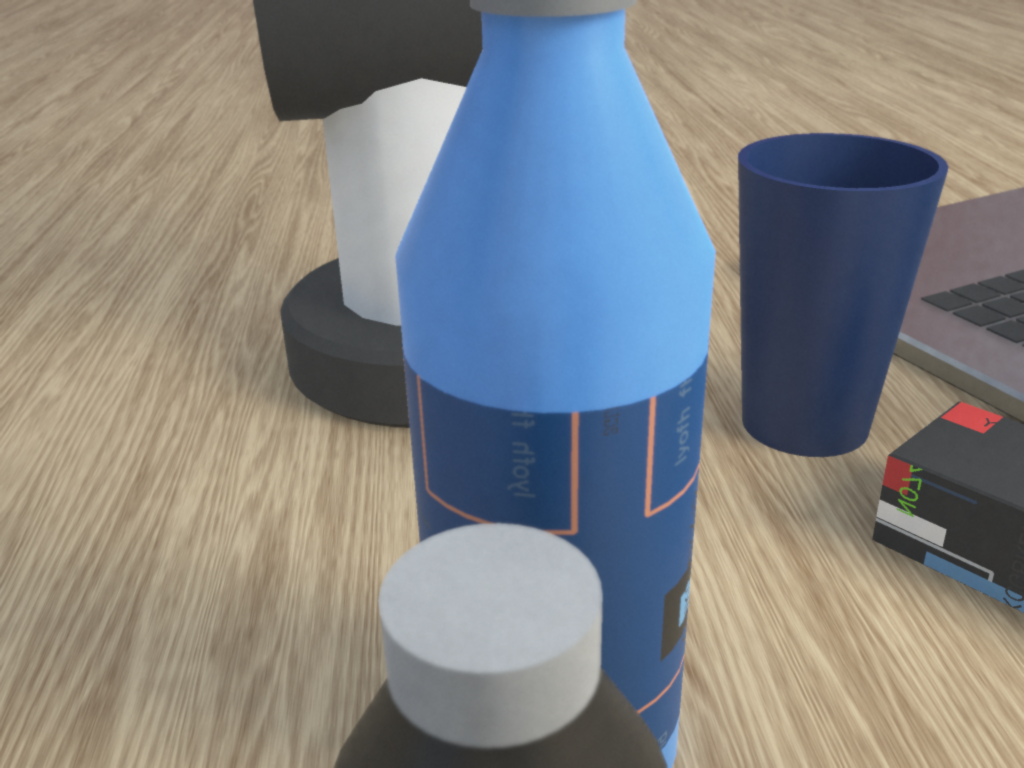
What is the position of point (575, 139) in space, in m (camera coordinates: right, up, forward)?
(0.011, 0.043, 0.174)

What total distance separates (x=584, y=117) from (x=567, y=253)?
0.078ft

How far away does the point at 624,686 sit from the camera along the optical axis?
0.729 feet

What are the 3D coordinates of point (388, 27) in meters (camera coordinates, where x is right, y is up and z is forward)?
(-0.043, 0.124, 0.346)

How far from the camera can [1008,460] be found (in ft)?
1.032

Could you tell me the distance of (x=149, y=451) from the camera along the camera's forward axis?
399 mm

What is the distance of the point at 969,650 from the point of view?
0.957 ft

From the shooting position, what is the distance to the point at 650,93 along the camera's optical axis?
91.8 centimetres

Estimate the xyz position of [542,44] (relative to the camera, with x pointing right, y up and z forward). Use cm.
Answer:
(0.5, 5.8, 17.2)

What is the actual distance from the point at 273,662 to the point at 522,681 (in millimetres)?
191

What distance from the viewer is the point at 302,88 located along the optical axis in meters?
0.361

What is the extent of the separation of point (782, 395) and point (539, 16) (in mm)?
237

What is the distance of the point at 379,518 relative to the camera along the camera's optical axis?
13.99 inches

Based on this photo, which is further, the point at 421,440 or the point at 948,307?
the point at 948,307

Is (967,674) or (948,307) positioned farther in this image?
(948,307)

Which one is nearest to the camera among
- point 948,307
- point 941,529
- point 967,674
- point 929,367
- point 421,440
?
point 421,440

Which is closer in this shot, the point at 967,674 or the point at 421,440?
the point at 421,440

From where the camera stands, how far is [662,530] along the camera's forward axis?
8.17 inches

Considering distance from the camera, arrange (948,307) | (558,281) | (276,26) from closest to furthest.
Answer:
1. (558,281)
2. (276,26)
3. (948,307)

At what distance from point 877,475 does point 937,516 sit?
2.25 inches

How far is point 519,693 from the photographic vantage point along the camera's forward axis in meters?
0.124

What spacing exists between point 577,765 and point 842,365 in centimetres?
25.7
